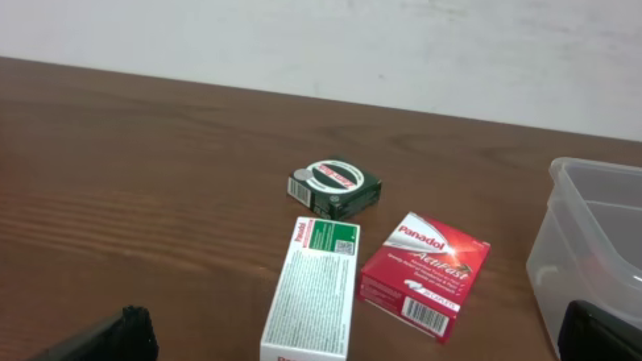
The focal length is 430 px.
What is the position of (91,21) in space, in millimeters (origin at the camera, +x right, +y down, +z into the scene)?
(-305, -213, 586)

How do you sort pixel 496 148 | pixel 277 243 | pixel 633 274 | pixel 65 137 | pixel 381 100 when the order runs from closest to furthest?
1. pixel 633 274
2. pixel 277 243
3. pixel 65 137
4. pixel 496 148
5. pixel 381 100

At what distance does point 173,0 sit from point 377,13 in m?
0.263

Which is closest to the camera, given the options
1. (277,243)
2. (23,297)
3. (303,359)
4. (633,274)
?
(633,274)

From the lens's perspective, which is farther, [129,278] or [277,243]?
[277,243]

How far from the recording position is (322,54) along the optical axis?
0.572 metres

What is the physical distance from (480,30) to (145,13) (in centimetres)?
43.6

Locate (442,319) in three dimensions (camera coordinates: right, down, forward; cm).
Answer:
(7.9, 9.0, 27.4)

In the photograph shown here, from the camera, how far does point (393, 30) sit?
544mm

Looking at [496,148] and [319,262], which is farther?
[496,148]

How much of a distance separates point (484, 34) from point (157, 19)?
42.7 cm

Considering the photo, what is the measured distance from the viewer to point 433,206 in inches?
16.28

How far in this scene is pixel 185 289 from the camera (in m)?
0.307

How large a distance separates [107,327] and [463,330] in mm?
265

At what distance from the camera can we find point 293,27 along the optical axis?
21.93 inches

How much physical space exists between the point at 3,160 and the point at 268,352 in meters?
0.341

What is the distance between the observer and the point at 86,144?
45.6 cm

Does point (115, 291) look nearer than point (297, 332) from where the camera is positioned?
No

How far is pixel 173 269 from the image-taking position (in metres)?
0.321

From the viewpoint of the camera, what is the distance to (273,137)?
502mm

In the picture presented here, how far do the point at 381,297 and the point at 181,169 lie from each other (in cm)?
24.5

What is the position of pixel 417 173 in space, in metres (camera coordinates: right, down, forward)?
(0.106, -0.008, 0.463)

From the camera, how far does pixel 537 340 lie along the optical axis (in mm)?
291
